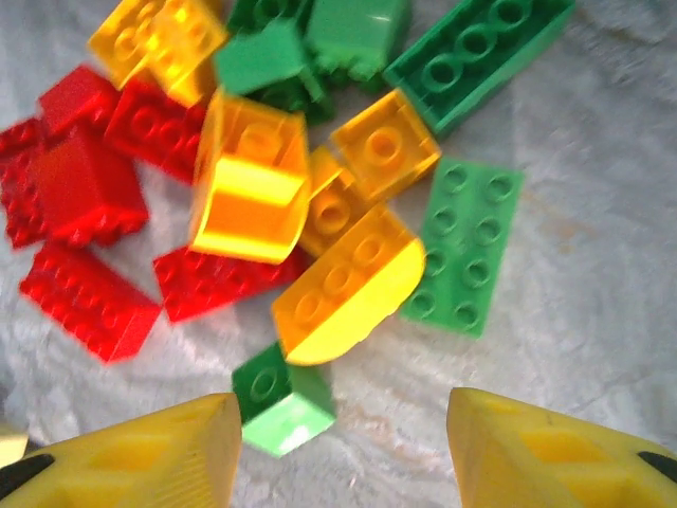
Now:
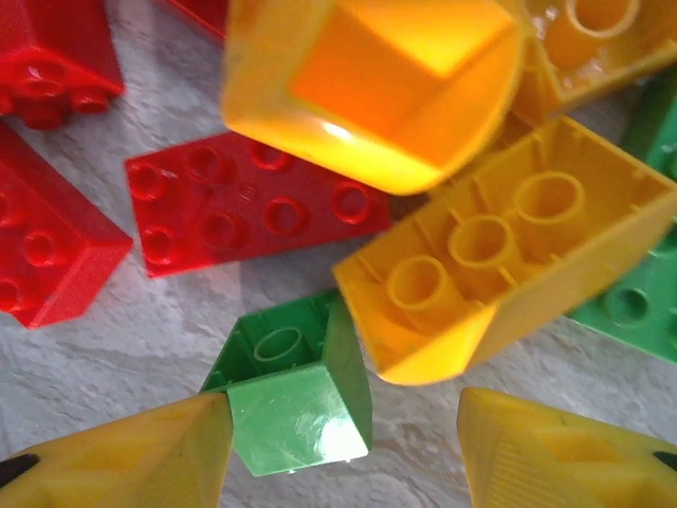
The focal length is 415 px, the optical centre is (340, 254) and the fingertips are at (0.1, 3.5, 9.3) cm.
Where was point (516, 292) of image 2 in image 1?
[349, 301]
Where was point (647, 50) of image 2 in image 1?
[421, 159]
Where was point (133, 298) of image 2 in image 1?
[165, 340]
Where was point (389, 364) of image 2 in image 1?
[291, 350]
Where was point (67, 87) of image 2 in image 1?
[118, 222]
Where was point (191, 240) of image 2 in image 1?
[192, 300]
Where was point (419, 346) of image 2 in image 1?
[305, 337]
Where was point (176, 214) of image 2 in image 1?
[182, 287]
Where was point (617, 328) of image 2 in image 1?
[424, 318]
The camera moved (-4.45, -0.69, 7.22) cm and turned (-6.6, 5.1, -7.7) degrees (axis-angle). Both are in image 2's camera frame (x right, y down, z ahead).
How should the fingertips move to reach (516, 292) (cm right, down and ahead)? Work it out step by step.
Match in image 1: (349, 301)
Lens distortion: small
Without the rotation = (349, 301) rotated by (6.6, -5.1, 7.7) degrees = (309, 251)
Parallax in x = 309 − 516 = -207 px
Pixels from centre = 309 − 340 = -31 px
Depth = (focal length × move right − pixels from centre × move ahead) / parallax = (415 × (-4.45) − (-31) × 7.22) / (-207) = (-1846.75 − (-223.82)) / (-207) = -1622.93 / (-207) = 7.8 cm
Right of the camera = (x − centre x) × depth / focal length = (516 − 340) × 7.8 / 415 = 3.3 cm
Down from the camera = (y − centre y) × depth / focal length = (292 − 254) × 7.8 / 415 = 0.7 cm
Offset = (right, down, depth) − fingertips = (3.3, 0.7, 7.8) − (0.1, 3.5, 9.3) = (3.2, -2.8, -1.5) cm
Between the fingers? no
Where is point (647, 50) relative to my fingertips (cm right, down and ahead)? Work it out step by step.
Match in image 1: (421, 159)
Lens distortion: small
Without the rotation = (421, 159) rotated by (6.6, -5.1, 7.7) degrees = (401, 119)
Parallax in x = 401 − 647 = -246 px
Pixels from centre = 401 − 340 = 61 px
Depth = (focal length × move right − pixels from centre × move ahead) / parallax = (415 × (-4.45) − 61 × 7.22) / (-246) = (-1846.75 − 440.42) / (-246) = -2287.17 / (-246) = 9.3 cm
Right of the camera = (x − centre x) × depth / focal length = (647 − 340) × 9.3 / 415 = 6.9 cm
Down from the camera = (y − centre y) × depth / focal length = (50 − 254) × 9.3 / 415 = -4.6 cm
Offset = (right, down, depth) − fingertips = (6.9, -4.6, 9.3) − (0.1, 3.5, 9.3) = (6.8, -8.1, 0.0) cm
Between the fingers? no
